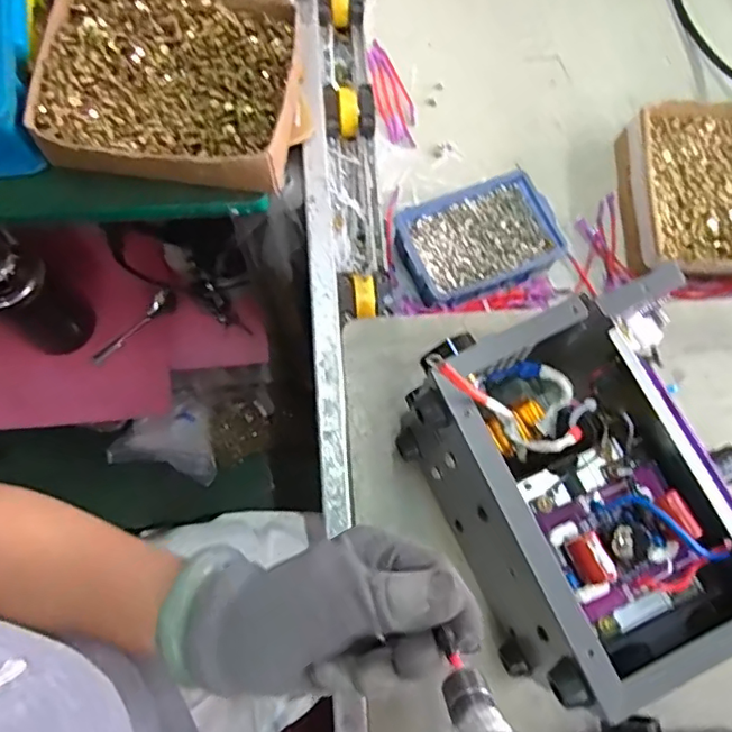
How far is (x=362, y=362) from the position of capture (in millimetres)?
529

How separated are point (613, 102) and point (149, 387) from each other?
0.737 meters

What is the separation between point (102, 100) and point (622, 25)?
23.21 inches

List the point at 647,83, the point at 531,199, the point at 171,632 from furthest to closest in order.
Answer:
the point at 647,83
the point at 531,199
the point at 171,632

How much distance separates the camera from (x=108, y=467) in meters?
1.194

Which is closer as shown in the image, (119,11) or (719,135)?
(119,11)

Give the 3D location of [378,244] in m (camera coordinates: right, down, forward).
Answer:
(0.013, -0.118, 0.611)

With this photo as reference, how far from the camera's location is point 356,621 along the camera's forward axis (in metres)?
0.292

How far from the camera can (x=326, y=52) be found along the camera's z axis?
0.676 metres

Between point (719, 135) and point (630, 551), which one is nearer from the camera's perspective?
point (630, 551)

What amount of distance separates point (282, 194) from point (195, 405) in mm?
745

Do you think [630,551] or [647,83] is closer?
[630,551]

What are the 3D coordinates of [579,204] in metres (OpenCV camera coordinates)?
(0.227, -0.171, 0.669)

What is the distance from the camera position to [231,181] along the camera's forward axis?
0.541 metres

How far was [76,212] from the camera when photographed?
566mm

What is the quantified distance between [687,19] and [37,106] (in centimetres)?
72.1

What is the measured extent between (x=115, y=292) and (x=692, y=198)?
73.6cm

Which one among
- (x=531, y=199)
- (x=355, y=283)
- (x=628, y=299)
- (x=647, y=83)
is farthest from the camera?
(x=647, y=83)

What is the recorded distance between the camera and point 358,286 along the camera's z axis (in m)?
0.558

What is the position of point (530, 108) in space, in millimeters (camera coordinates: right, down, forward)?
(185, -290, 709)

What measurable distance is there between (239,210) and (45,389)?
56.5cm

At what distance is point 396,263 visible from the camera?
62.6cm

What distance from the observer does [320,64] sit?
2.058ft
